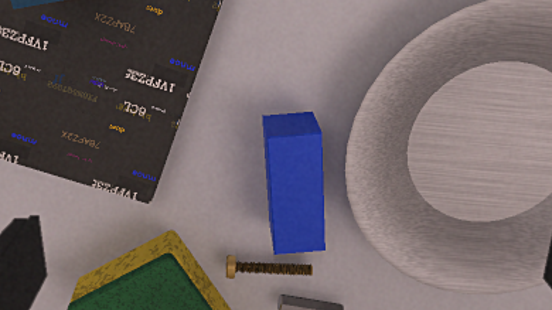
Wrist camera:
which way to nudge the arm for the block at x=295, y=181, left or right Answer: right
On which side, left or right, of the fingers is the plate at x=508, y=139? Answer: right
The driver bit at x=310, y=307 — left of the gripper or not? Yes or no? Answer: no
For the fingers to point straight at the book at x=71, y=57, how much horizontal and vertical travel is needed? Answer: left 8.0 cm, then up 0.2 cm
